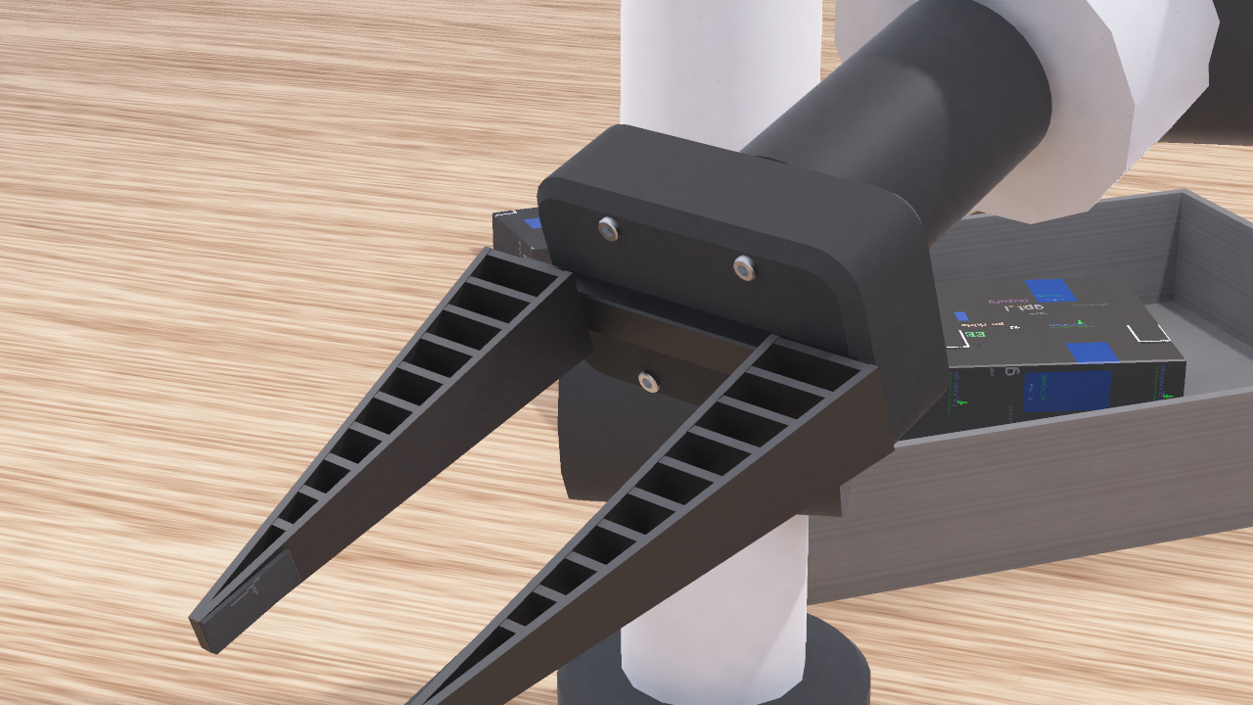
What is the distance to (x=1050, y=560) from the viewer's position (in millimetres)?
1150

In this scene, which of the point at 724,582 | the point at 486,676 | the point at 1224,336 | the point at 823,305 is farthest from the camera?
the point at 1224,336

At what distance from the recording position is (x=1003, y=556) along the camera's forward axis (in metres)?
1.14

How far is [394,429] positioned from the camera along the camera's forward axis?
1.479 feet

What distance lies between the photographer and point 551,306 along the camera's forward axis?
461 mm

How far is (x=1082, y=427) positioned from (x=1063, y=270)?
0.34 m

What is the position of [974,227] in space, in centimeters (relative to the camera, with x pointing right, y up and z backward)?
(21.0, 7.5, -141.6)

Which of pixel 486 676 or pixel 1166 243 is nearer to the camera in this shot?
pixel 486 676

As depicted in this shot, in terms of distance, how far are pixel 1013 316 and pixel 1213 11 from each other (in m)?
0.79

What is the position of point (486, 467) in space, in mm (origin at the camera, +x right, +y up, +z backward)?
(-76, -62, -1261)

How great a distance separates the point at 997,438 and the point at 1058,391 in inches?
5.11

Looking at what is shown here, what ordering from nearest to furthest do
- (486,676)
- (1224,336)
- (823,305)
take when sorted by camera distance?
(486,676) → (823,305) → (1224,336)

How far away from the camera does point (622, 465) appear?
0.91m

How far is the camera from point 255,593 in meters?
0.42

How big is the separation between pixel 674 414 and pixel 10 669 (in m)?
0.36

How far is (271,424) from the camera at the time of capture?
131.9 centimetres

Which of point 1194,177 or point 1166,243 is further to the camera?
point 1194,177

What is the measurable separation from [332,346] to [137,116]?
1.864 feet

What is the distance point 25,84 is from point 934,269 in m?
0.94

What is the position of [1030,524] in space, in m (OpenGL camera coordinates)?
(0.196, -0.083, -1.138)

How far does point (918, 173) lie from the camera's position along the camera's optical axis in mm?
468

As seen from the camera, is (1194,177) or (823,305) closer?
(823,305)

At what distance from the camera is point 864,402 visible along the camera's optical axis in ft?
1.38
